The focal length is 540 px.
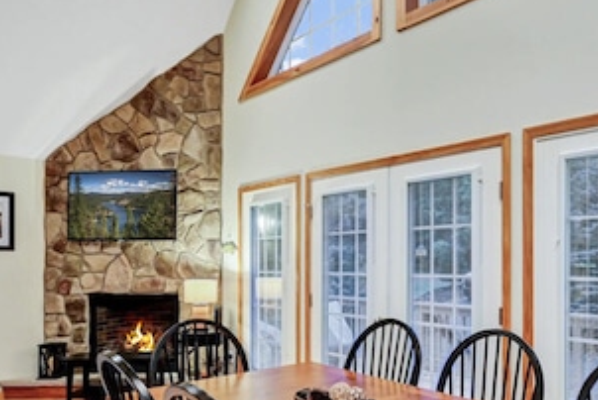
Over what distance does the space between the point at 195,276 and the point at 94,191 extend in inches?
50.5

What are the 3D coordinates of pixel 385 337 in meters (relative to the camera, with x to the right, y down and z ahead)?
(0.54, 0.85, 3.21)

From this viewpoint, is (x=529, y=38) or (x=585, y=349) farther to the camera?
(x=529, y=38)

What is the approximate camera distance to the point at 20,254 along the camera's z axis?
575 cm

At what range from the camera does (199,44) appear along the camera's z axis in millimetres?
6133

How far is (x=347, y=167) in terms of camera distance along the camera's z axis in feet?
13.5

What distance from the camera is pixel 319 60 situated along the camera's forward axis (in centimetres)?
454

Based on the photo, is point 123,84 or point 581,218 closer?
point 581,218

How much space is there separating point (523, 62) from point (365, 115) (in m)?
1.32

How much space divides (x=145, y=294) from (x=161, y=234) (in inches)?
24.4

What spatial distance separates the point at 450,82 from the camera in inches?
133

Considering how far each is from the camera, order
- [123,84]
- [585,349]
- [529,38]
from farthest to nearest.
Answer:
[123,84]
[529,38]
[585,349]

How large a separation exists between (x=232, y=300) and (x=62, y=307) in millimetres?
1669

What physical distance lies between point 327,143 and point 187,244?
2214mm

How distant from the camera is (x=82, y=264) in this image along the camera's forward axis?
584cm

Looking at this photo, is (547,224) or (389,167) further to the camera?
(389,167)

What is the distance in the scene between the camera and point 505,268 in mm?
2889

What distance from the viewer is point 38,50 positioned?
511 cm

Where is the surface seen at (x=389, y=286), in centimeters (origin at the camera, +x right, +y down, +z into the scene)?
(64, 61, 370)

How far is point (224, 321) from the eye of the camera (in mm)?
5649

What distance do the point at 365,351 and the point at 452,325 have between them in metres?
0.58

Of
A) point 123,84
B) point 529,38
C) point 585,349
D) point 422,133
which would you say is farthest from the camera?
point 123,84

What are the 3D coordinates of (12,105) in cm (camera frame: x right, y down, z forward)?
(-244, -79, 539)
